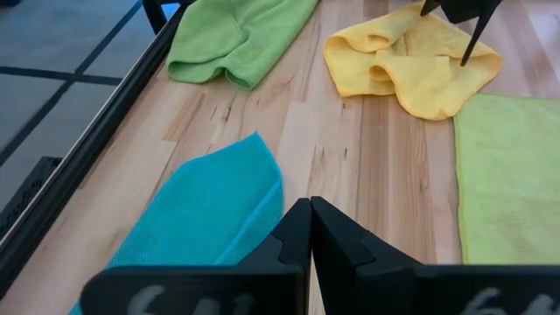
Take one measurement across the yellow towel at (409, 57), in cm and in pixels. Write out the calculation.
Actual size ≈ 22.8 cm
Edge pixels: (332, 36), (491, 79)
Apparent size = √((491 − 332)² + (79 − 36)²) = 165 px
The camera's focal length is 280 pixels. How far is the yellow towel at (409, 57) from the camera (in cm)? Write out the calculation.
Depth = focal length × actual size ÷ apparent size = 280 × 22.8 ÷ 165 = 38.7 cm
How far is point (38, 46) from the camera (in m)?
2.030
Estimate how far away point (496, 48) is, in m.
0.427
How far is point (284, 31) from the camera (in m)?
0.473
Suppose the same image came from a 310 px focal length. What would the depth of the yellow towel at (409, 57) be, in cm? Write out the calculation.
Depth = focal length × actual size ÷ apparent size = 310 × 22.8 ÷ 165 = 42.8 cm
